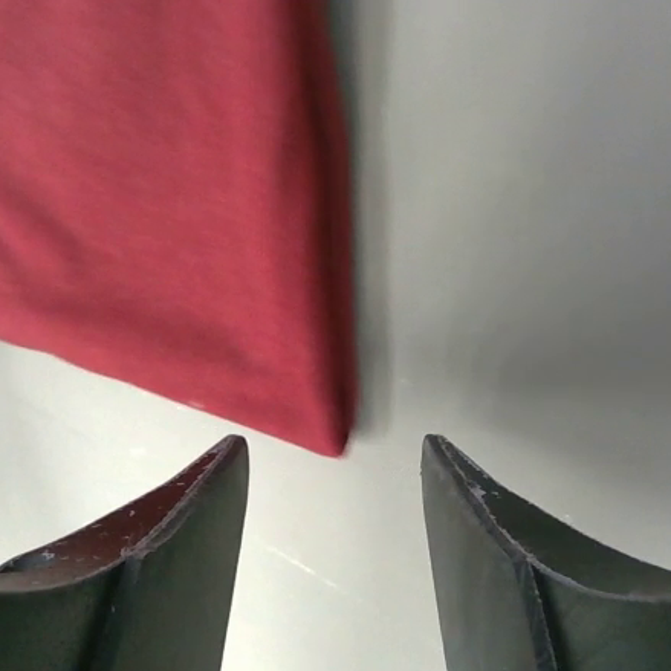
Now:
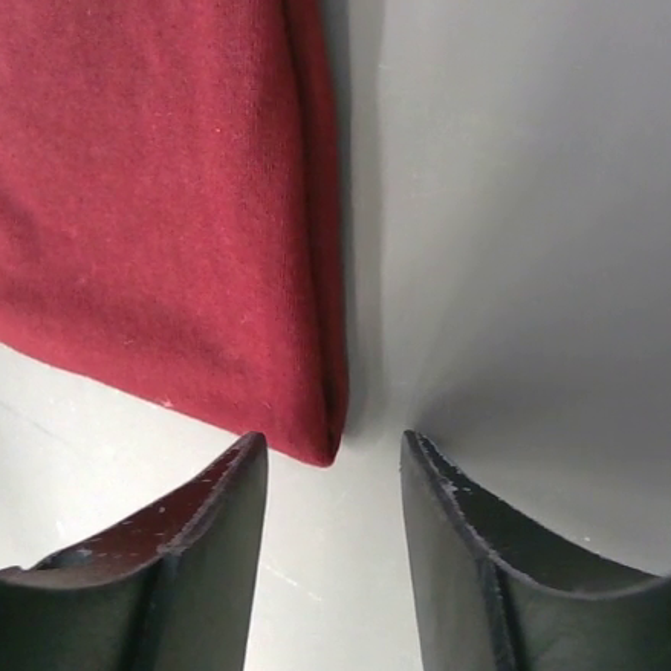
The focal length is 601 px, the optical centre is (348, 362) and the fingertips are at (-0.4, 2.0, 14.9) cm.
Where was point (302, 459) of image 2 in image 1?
[316, 451]
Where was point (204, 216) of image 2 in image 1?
[233, 239]
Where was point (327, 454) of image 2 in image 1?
[342, 446]
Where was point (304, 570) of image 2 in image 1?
[321, 559]
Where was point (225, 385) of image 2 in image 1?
[249, 387]
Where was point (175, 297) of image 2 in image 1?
[206, 309]
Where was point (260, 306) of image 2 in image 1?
[282, 317]
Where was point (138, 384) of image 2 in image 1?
[169, 387]
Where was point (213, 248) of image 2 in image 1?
[241, 267]
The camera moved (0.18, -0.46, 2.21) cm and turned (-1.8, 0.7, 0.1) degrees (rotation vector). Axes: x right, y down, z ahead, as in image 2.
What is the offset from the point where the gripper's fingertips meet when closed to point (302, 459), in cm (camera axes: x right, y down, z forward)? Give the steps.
Same point in image 1: (316, 451)
Lens distortion: small
Without the rotation = (316, 451) rotated by (1.8, -0.7, -0.1) degrees = (309, 432)
Shift in y = 432 - 459 = -27 px
Pixels from centre = 432 - 362 = 70 px
Depth = (focal length × move down - pixels from centre × move ahead) / shift = (601 × (-0.46) - 70 × 2.21) / (-27) = (-276.46 - 154.7) / (-27) = -431.16 / (-27) = 16.0 cm
Right of the camera = (x - centre x) × depth / focal length = (302 - 348) × 16.0 / 601 = -1.2 cm
Down from the camera = (y - centre y) × depth / focal length = (459 - 362) × 16.0 / 601 = 2.6 cm
Offset = (right, down, depth) - fingertips = (-1.2, 2.6, 16.0) - (-0.4, 2.0, 14.9) = (-0.8, 0.6, 1.1) cm
Would the fingertips close on that exact spot? maybe
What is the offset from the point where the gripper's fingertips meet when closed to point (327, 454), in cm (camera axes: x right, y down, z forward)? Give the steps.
Same point in image 1: (342, 446)
Lens distortion: small
Without the rotation = (342, 446) rotated by (1.8, -0.7, -0.1) degrees = (335, 427)
Shift in y = 427 - 454 = -27 px
Pixels from centre = 427 - 362 = 65 px
Depth = (focal length × move down - pixels from centre × move ahead) / shift = (601 × (-0.46) - 65 × 2.21) / (-27) = (-276.46 - 143.65) / (-27) = -420.11 / (-27) = 15.6 cm
Right of the camera = (x - centre x) × depth / focal length = (327 - 348) × 15.6 / 601 = -0.5 cm
Down from the camera = (y - centre y) × depth / focal length = (454 - 362) × 15.6 / 601 = 2.4 cm
Offset = (right, down, depth) - fingertips = (-0.5, 2.4, 15.6) - (-0.4, 2.0, 14.9) = (-0.1, 0.4, 0.7) cm
Would the fingertips close on that exact spot? yes
